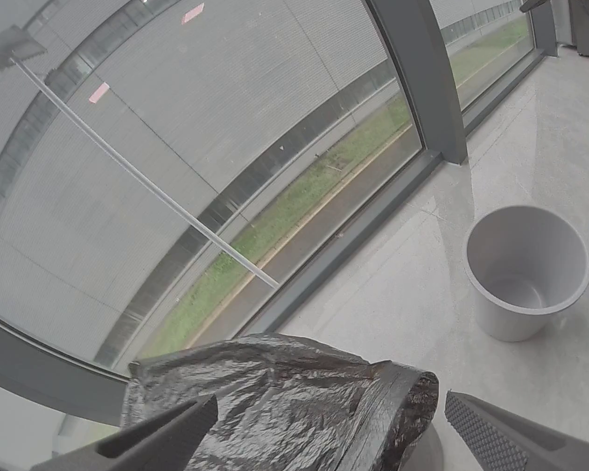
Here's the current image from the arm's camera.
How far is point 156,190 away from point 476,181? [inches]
37.7
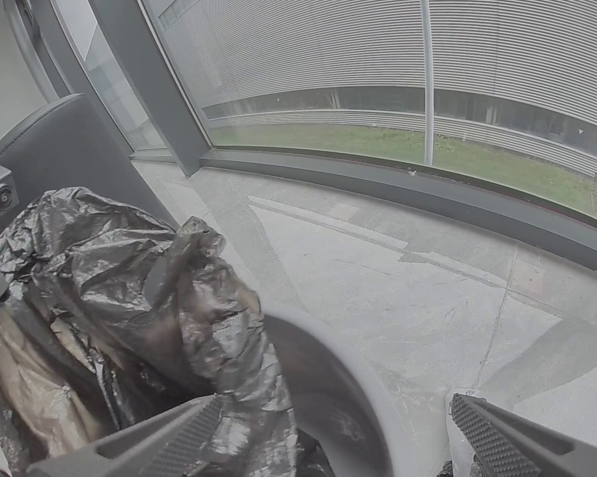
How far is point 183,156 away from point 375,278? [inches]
36.8
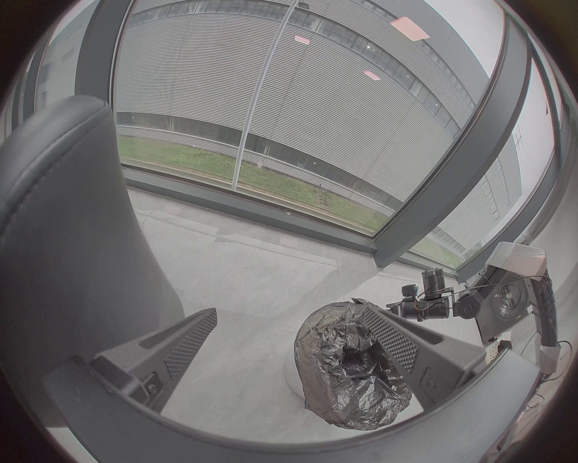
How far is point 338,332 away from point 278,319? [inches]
10.1
